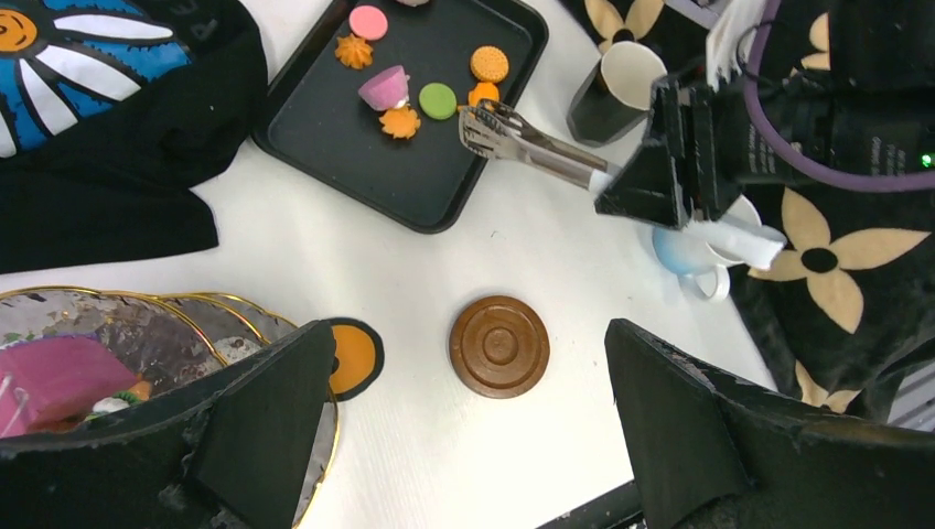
Q: gripper goes 56 cm forward, fingertips short of the dark tray near (410, 176)? Yes or no?
A: No
Q: Comparing the gripper with the pink pastry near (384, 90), is the gripper the one farther to the right? Yes or no?
A: Yes
Q: how far and which way, in camera directions (left/right, up/down, forward/back), is the pink pastry near (384, 90) from the dark tray near (410, 176)?
A: 2.5 cm left, 8.7 cm up, 2.8 cm back
